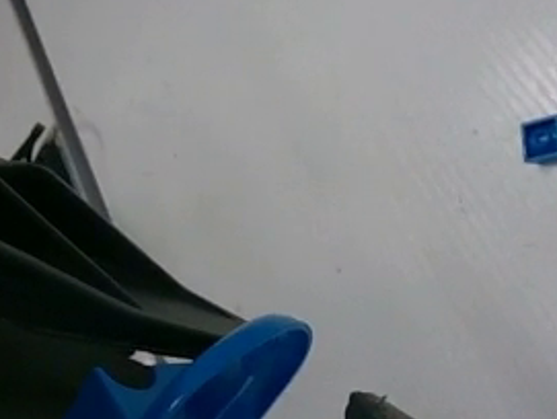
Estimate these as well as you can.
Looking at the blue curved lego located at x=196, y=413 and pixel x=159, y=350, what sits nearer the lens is the blue curved lego located at x=196, y=413.
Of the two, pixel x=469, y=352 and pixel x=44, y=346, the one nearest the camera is pixel x=44, y=346.
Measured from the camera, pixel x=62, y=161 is 24.4 inches away.
